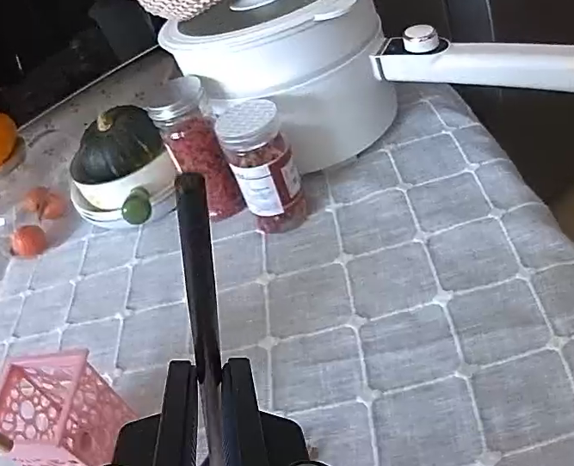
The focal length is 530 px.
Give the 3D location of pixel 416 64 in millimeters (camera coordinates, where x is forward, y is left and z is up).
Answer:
(478, -126, 158)

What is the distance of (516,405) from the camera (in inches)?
12.54

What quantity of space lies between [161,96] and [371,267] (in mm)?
250

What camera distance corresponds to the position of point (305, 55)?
1.505 feet

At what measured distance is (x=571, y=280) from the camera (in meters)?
0.372

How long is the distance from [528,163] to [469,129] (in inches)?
9.05

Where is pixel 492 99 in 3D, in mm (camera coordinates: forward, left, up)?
(621, -263, 167)

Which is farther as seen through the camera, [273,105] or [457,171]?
[457,171]

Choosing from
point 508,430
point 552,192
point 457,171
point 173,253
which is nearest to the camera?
point 508,430

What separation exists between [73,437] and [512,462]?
0.280 metres

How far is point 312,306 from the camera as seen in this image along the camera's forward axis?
439 mm

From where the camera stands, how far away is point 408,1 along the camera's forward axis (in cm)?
64.0

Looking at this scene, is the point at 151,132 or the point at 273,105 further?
the point at 151,132

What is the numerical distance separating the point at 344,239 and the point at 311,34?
0.186 m

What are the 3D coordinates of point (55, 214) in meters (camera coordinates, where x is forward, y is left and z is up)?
(0.645, 0.300, 0.025)

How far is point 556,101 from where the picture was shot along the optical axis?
0.682 meters

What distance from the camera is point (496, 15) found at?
54.5cm

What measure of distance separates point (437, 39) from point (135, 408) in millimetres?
429

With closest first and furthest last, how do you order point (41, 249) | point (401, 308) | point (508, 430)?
point (508, 430), point (401, 308), point (41, 249)

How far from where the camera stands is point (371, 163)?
21.54 inches

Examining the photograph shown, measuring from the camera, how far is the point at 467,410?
1.078 feet

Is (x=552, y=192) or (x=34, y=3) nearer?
(x=34, y=3)

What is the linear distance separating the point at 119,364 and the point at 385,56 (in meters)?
0.382
